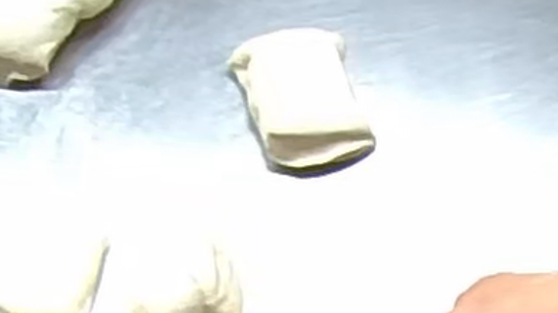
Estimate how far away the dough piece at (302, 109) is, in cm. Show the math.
Edge pixels: (280, 29), (325, 168)
True size: about 9.0 cm
Apparent size = sqrt((325 - 280)^2 + (168 - 29)^2) = 146 px
Focal length: about 1050 px
Depth = focal length * true size / apparent size = 1050 * 9.0 / 146 = 64.7 cm
